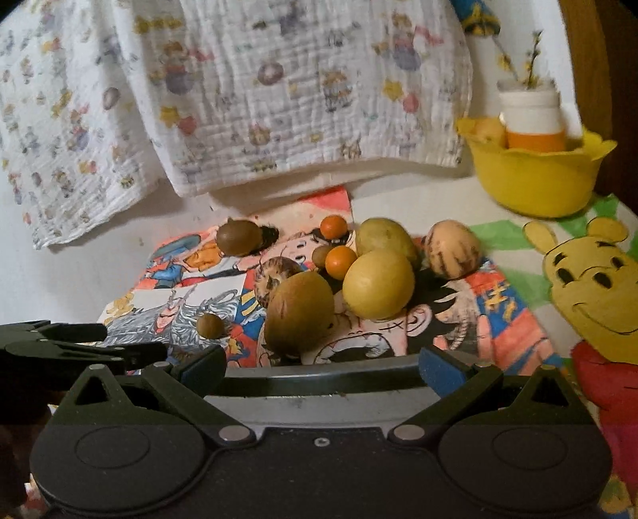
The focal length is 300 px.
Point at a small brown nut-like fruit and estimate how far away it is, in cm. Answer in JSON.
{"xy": [210, 325], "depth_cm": 27.9}
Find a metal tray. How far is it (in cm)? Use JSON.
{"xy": [319, 383], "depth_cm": 20.6}
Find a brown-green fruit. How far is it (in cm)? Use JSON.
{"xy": [299, 317], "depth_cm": 22.9}
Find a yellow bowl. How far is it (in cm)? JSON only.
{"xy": [534, 179], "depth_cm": 24.9}
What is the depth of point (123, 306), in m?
0.363
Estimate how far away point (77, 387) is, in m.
0.059
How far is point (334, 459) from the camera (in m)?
0.049
